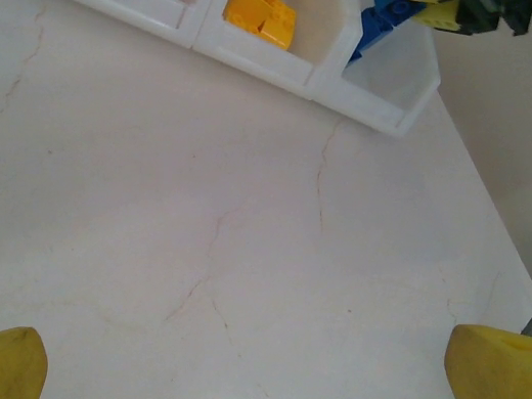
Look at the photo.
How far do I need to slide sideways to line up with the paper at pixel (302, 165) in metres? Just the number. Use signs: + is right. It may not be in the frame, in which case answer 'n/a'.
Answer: n/a
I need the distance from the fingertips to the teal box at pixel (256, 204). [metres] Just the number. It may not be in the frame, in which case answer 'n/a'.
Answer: n/a
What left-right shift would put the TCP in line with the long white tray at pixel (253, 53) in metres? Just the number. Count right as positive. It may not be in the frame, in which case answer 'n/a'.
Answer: 0.009
